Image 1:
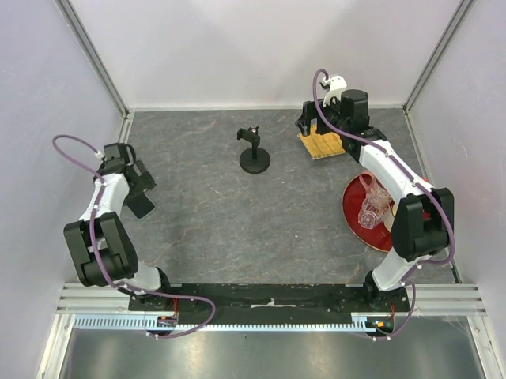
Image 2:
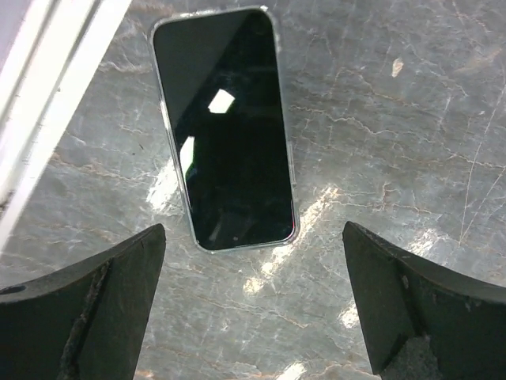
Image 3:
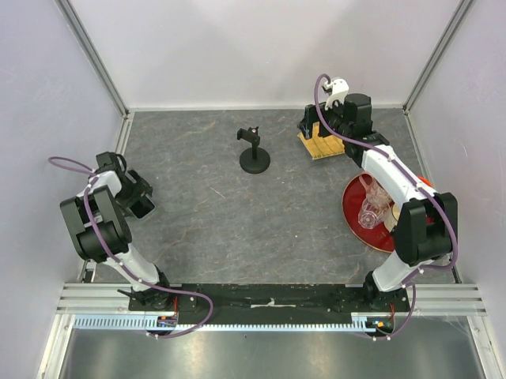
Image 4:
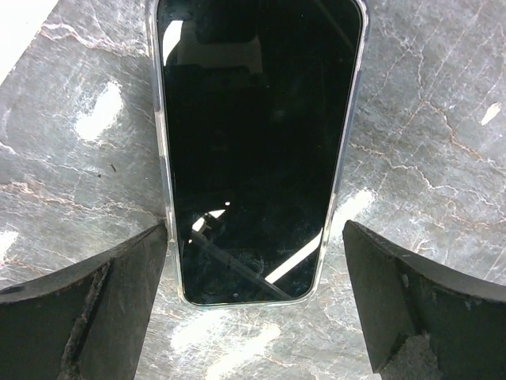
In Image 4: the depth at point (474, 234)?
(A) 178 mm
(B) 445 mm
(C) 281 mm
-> (A)
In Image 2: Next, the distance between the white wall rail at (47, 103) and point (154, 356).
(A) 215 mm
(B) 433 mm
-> (A)
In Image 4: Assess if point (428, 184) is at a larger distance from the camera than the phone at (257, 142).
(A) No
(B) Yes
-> (B)
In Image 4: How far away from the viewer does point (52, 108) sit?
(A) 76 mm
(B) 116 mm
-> (B)
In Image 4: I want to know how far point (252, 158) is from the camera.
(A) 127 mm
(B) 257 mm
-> (A)
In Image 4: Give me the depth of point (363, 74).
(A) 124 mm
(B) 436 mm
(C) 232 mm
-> (A)
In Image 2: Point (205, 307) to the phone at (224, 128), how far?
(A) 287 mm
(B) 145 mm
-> (B)
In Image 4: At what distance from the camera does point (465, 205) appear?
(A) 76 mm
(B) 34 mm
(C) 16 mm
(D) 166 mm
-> (D)
